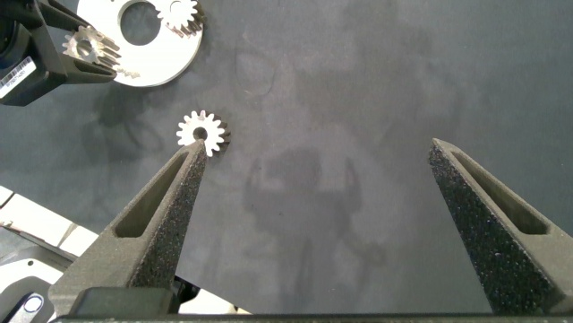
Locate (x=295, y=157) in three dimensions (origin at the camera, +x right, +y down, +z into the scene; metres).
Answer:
(0.006, -0.005, 0.331)

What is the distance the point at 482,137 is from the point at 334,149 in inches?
6.54

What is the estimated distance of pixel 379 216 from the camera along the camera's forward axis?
1.090ft

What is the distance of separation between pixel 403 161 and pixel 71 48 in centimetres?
35.1

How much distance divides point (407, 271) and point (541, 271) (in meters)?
0.295

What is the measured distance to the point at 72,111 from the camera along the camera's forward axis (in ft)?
1.101

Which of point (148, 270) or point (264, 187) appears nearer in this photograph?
point (148, 270)

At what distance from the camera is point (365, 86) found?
12.78 inches

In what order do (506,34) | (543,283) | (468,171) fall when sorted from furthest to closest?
(506,34) → (468,171) → (543,283)

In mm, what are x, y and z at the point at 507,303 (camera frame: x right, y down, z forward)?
(60, 39, 79)

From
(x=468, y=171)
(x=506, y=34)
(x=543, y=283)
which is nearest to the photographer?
(x=543, y=283)

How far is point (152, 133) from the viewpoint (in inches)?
13.15

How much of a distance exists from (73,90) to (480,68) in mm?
463

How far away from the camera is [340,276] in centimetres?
33.7

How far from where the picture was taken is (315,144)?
1.082 ft

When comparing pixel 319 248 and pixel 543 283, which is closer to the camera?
pixel 543 283

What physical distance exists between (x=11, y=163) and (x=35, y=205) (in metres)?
0.087

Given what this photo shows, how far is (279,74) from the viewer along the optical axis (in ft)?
1.071

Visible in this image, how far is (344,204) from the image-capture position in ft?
1.091

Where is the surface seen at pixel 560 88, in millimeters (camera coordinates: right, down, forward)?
(298, -81, 320)

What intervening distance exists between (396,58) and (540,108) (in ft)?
0.557

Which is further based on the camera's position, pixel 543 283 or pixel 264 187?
pixel 264 187

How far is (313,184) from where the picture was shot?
33.2 cm
